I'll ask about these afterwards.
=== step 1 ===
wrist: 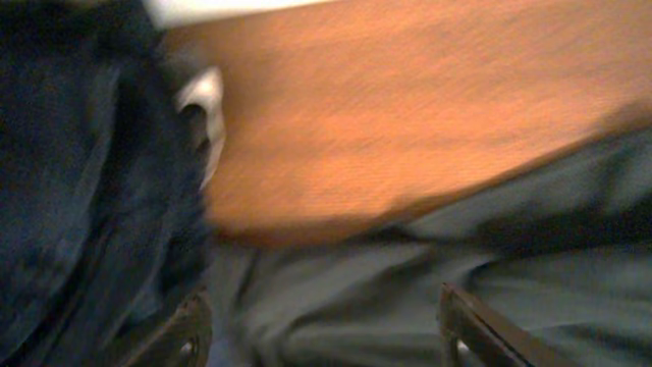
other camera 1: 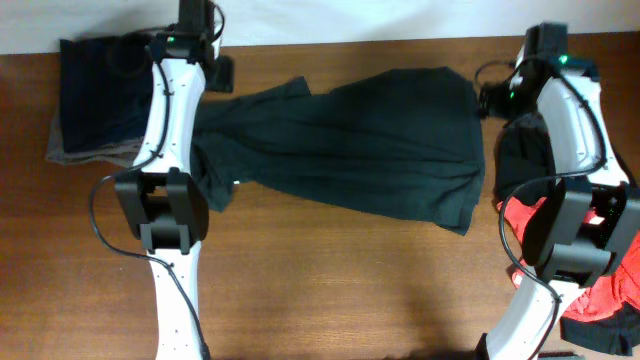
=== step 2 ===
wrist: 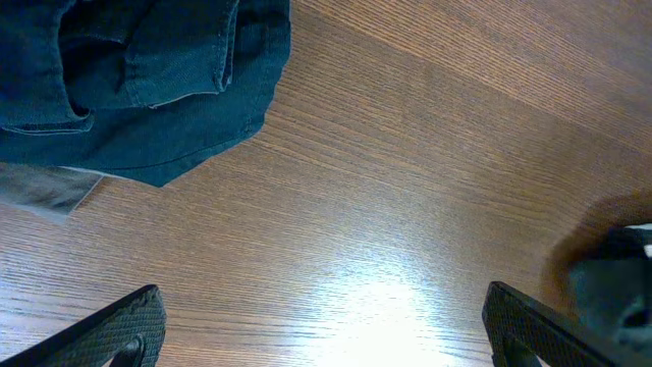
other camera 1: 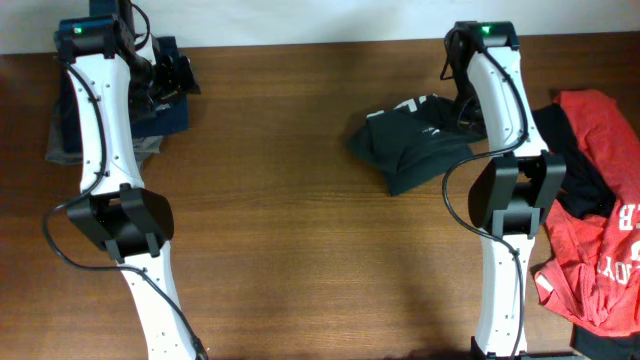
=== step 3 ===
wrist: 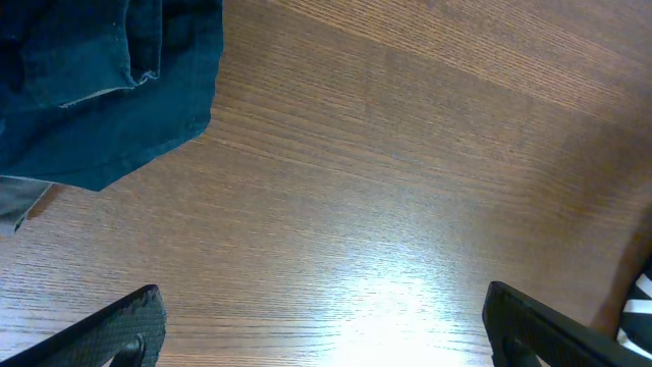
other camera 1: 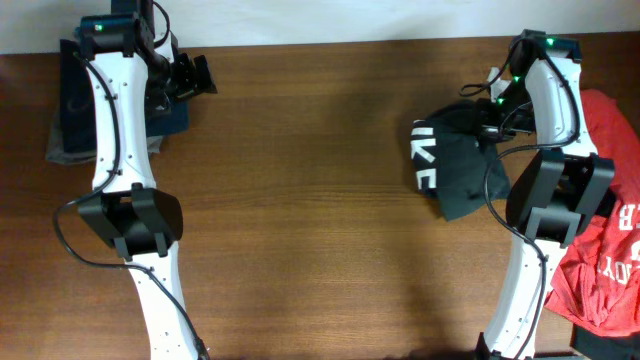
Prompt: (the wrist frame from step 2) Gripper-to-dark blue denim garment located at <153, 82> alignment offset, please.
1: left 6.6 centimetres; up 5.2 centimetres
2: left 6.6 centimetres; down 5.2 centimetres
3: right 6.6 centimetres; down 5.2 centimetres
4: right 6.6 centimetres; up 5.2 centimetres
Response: 1

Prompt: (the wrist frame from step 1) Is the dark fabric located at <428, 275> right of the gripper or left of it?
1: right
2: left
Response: 1

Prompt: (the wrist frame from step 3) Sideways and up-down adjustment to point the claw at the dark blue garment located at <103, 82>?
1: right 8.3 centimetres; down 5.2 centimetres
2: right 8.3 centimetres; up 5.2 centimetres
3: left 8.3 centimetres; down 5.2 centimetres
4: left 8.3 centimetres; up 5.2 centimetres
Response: 4

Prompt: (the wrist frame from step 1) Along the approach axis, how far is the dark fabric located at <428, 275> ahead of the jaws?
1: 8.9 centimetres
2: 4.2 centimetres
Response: 1

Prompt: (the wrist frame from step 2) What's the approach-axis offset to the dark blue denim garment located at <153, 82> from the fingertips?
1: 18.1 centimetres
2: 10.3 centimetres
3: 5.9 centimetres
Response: 3

